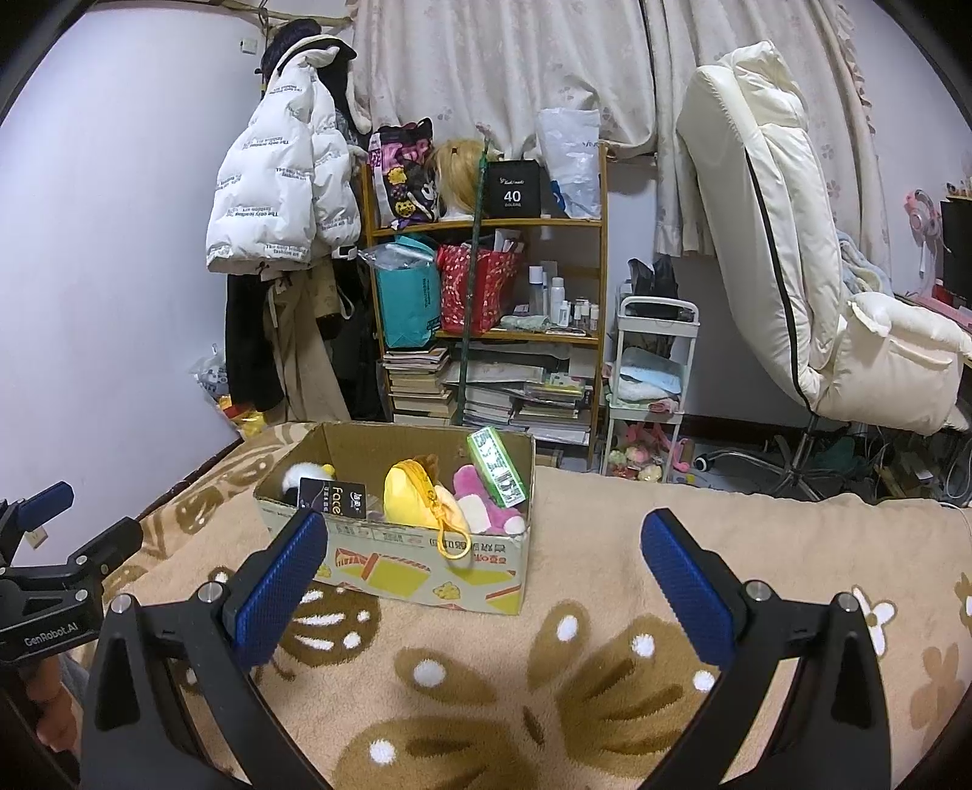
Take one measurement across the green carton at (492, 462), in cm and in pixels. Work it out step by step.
Real size ~ 7.5 cm
Opposite edges: (476, 430), (515, 506)
Size in pixels = sqrt((515 - 476)**2 + (506 - 430)**2) = 85 px
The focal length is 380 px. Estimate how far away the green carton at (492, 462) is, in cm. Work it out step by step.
Depth = focal length * real size / size in pixels = 380 * 7.5 / 85 = 33.5 cm
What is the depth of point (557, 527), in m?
0.409
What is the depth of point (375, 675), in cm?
24.5
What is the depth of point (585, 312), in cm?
105.7
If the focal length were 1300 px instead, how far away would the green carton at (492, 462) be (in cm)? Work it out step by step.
Depth = focal length * real size / size in pixels = 1300 * 7.5 / 85 = 114.7 cm
